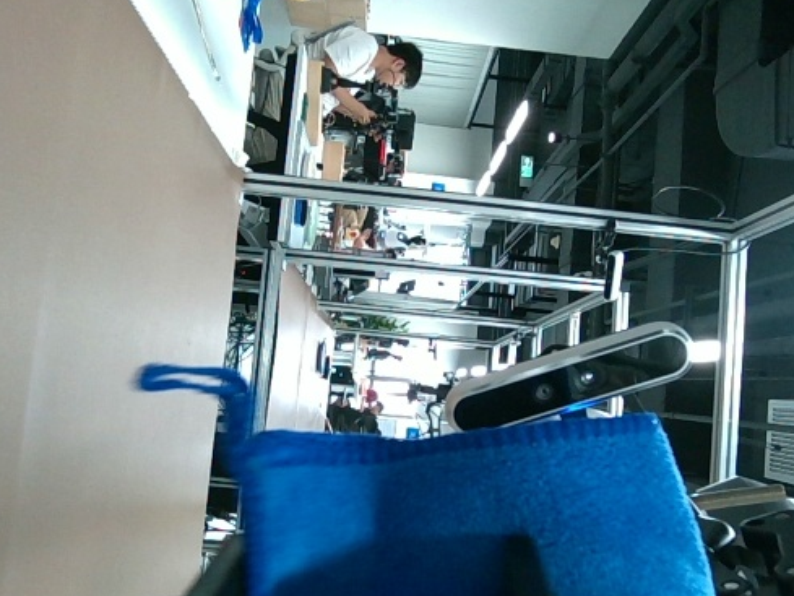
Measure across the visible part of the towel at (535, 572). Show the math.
Actual size: about 10.5 cm
Opposite edges: (247, 578), (707, 569)
Size in the image = sqrt((707 - 247)^2 + (578 - 569)^2) = 460 px
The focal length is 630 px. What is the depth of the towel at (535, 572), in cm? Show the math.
Depth = focal length * actual size / size in the image = 630 * 10.5 / 460 = 14.4 cm
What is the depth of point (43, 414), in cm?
65.6
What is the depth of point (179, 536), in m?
1.17
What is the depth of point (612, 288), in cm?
140.9
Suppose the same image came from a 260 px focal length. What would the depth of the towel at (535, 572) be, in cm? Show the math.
Depth = focal length * actual size / size in the image = 260 * 10.5 / 460 = 5.9 cm
